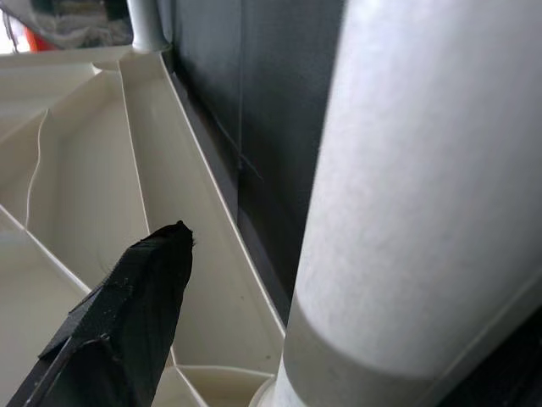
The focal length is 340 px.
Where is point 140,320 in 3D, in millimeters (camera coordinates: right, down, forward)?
(-27, 25, 69)

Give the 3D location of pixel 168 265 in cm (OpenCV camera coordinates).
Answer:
(-2.6, 1.7, 8.5)

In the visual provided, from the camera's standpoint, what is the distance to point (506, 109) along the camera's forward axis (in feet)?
0.16

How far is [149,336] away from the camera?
7.3 centimetres

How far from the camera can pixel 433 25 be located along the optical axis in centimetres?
5.2

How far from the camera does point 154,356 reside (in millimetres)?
77

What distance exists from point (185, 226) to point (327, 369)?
2.13 inches

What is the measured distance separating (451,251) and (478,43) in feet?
0.11

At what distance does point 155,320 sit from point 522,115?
79mm

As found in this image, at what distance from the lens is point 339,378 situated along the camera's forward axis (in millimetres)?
68

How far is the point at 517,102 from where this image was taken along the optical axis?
0.157ft

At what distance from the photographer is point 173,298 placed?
8.9cm

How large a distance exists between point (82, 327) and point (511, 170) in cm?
7.6

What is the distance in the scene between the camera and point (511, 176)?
0.05 metres

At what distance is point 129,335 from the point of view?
6.5cm

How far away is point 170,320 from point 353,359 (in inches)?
1.84

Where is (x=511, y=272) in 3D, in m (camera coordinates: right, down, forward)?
(0.043, 0.013, 0.061)
